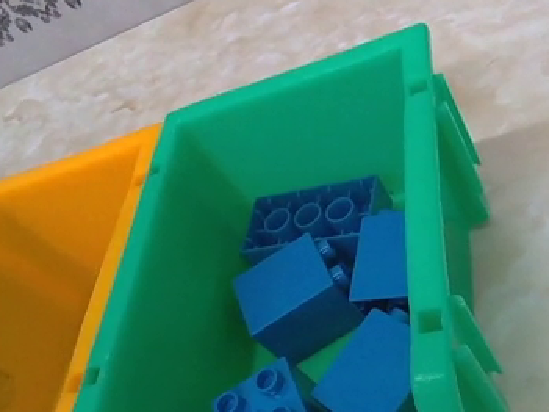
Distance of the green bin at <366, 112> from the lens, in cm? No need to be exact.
24 cm.
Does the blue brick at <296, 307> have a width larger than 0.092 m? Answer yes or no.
No.
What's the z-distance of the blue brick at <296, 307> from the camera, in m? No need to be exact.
0.24 m.
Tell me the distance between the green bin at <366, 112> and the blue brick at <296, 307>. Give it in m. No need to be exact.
0.08 m.
